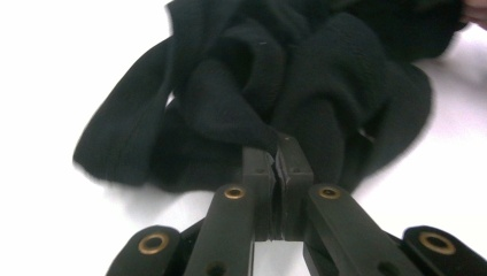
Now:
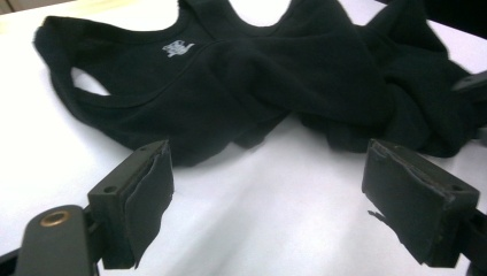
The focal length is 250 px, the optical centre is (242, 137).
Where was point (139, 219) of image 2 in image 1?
on the gripper
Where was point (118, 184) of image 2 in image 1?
on the gripper
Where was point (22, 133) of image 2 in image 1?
out of view
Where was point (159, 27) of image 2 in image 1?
out of view
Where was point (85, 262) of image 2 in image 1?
on the gripper
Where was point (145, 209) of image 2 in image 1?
on the gripper
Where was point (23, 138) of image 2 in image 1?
out of view
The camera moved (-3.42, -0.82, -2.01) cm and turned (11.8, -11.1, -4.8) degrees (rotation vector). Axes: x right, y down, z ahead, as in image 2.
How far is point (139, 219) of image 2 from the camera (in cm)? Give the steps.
Same point in image 1: it moves with the camera, so can't triangulate
Depth by eye ≈ 7.2 cm
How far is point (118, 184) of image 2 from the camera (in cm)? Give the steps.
Same point in image 1: it moves with the camera, so can't triangulate
Depth by eye ≈ 6.8 cm
